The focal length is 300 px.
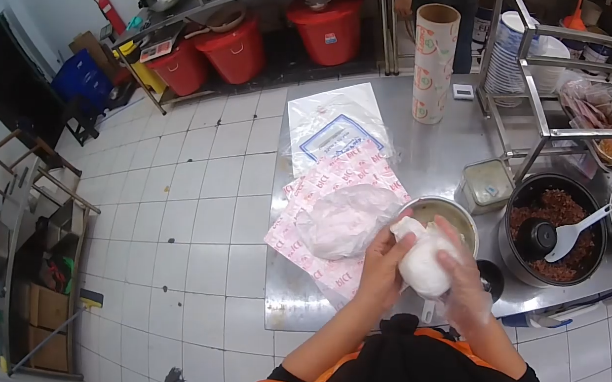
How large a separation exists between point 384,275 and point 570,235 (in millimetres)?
427

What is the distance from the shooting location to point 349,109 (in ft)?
2.647

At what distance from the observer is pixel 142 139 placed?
8.064ft

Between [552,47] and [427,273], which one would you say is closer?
[427,273]

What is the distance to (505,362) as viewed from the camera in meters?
0.298

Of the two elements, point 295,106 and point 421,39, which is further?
point 295,106

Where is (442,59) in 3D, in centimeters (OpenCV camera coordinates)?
(27.0, -27.6, 53.7)

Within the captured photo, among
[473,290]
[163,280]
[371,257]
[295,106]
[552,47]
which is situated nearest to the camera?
[473,290]

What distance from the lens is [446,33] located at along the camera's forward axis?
48.0 centimetres

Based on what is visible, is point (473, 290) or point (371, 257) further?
point (371, 257)

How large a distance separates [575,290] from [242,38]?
214.8cm

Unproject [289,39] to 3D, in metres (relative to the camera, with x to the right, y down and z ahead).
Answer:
(-0.160, -1.040, 1.920)

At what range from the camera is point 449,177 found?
0.889 meters

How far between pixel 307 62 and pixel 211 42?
2.341 ft

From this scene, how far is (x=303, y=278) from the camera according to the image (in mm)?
638

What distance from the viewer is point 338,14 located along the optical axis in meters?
1.636

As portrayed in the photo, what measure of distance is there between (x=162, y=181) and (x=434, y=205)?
209.8cm

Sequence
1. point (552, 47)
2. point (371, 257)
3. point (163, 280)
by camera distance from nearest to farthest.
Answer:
1. point (371, 257)
2. point (552, 47)
3. point (163, 280)

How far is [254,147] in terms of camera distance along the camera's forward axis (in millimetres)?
1988

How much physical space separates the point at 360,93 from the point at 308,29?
120.1 centimetres

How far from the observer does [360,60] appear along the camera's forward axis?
2102 mm

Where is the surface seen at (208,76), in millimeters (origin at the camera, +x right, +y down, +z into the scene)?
(-800, -862, 2158)

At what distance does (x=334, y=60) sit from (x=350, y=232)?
5.380ft
